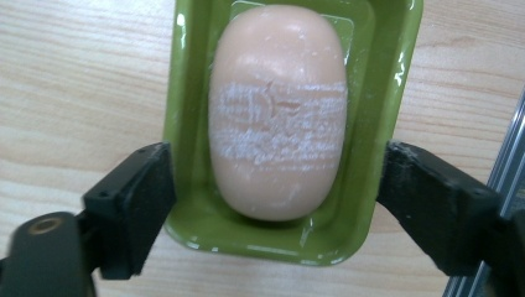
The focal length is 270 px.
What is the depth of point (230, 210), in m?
0.126
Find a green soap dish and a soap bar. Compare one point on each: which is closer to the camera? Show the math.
Green soap dish: pixel (317, 239), depth ≈ 12.4 cm
Soap bar: pixel (277, 102), depth ≈ 10.2 cm
Depths: 10.2 < 12.4
Closer: soap bar
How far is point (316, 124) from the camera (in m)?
0.105
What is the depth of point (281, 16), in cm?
10.1
